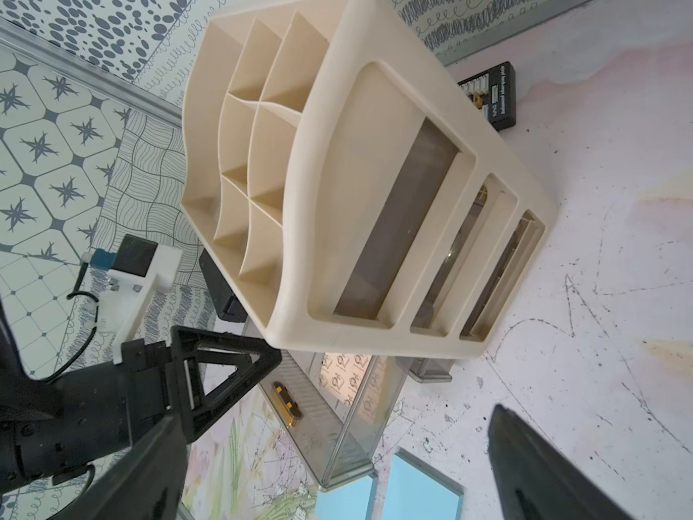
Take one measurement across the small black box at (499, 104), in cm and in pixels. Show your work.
Real size ≈ 7.3 cm
Endpoints: (484, 70), (509, 127)
Apparent size = √((509 − 484)² + (127 − 70)²) = 62 px
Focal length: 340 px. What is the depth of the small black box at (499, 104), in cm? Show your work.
Depth = focal length × real size / apparent size = 340 × 7.3 / 62 = 40.0 cm
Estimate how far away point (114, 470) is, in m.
0.073
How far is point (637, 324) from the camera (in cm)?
26.3
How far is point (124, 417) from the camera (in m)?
0.217
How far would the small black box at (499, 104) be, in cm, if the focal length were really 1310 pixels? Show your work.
Depth = focal length × real size / apparent size = 1310 × 7.3 / 62 = 154.2 cm
